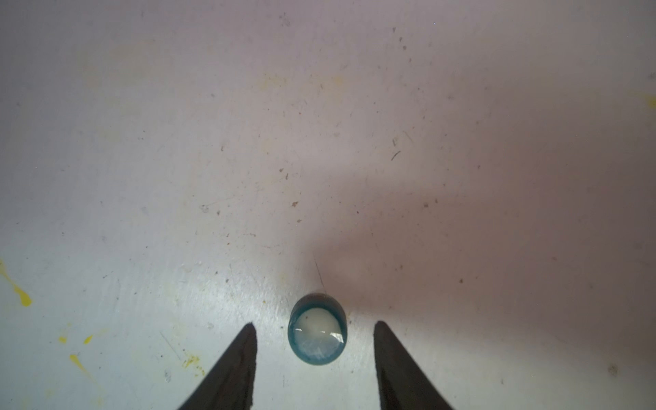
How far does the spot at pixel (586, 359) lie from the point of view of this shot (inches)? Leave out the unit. 5.0
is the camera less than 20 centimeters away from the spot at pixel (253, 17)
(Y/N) Y
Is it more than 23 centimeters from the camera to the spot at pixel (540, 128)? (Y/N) N
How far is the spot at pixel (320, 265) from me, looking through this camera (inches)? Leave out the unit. 5.3
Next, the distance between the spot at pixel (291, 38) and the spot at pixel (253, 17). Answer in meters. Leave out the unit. 0.026
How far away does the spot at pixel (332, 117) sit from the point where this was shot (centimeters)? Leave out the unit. 13.3
